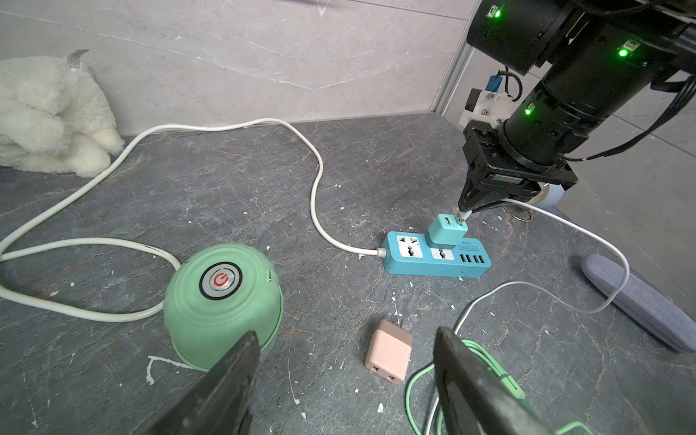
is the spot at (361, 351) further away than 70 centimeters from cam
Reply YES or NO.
NO
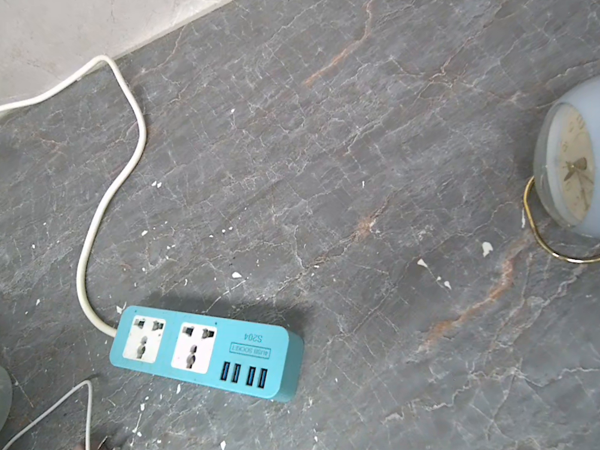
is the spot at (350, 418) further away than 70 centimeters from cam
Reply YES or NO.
NO
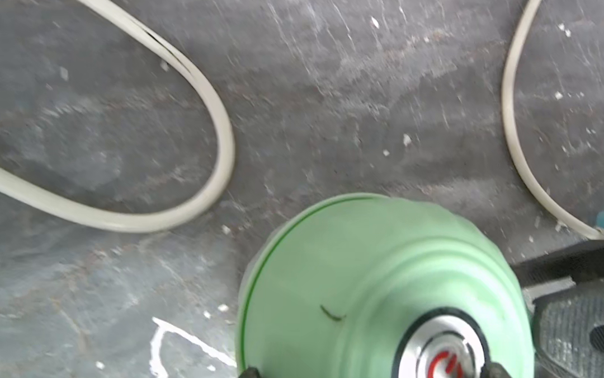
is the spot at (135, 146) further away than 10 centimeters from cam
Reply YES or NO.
YES
